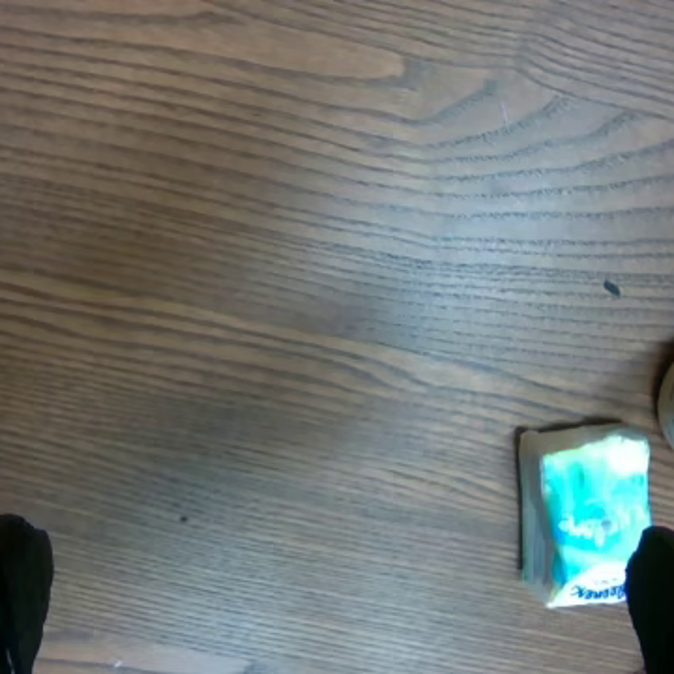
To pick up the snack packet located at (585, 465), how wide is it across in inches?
around 2.0 in
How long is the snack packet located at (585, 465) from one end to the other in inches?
around 2.9 in
